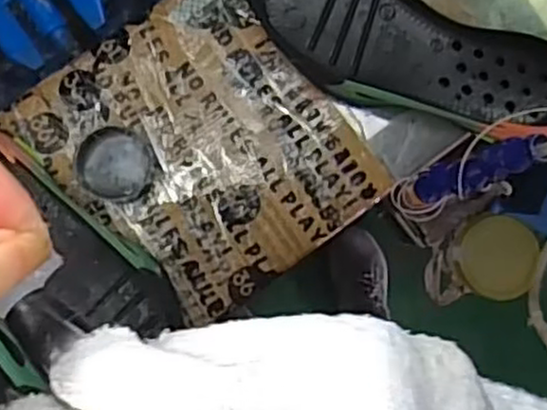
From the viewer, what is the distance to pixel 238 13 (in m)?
0.61

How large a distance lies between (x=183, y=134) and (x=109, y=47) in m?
0.10

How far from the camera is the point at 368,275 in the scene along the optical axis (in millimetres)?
1263

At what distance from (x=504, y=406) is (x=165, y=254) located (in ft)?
1.34

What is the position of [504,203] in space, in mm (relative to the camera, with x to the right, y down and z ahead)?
(383, -3, 1200)

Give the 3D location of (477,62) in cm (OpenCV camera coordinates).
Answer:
(16.8, -11.7, 59.1)

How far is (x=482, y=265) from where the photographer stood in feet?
2.11

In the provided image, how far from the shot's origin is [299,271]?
1326 mm

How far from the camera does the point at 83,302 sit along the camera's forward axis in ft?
1.92

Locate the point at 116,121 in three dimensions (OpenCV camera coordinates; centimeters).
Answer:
(-12.9, -6.9, 60.2)

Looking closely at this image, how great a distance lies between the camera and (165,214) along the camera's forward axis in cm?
60.3

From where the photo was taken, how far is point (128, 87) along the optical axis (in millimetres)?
604

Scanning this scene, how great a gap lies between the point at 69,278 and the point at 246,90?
206 mm

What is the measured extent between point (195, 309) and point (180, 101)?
0.557 ft

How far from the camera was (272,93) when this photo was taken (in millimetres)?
607

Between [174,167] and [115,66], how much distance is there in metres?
0.10

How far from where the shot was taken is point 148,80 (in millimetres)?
605

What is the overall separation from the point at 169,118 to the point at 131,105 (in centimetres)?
3.3
